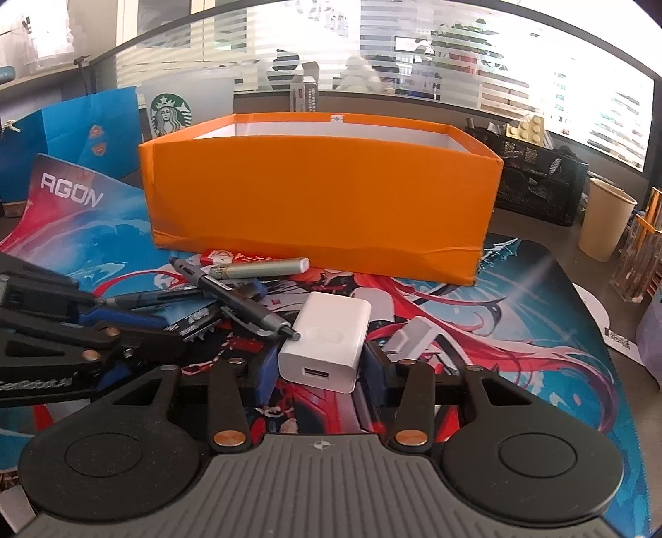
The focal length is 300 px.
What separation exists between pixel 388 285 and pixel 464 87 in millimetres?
413

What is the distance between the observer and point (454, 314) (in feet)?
0.659

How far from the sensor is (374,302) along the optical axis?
0.212m

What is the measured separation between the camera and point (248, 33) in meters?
0.470

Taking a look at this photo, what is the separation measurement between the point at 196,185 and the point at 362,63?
16.21 inches

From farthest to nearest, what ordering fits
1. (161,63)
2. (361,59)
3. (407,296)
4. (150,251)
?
(161,63), (361,59), (150,251), (407,296)

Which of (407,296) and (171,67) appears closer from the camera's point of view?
(407,296)

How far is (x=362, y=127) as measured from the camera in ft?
1.145

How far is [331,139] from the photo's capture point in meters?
0.185

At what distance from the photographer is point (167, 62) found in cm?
55.8

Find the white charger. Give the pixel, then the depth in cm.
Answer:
[327, 344], 13.8 cm

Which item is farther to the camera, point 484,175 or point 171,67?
point 171,67

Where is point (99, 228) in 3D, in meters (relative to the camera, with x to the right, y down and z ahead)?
(-0.278, -0.059, 0.318)

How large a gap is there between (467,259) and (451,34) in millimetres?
426

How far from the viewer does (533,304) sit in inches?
8.15

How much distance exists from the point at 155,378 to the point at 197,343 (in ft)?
0.336

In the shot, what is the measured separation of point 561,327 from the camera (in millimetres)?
183

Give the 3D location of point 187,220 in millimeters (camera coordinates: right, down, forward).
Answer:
(-112, -46, 244)
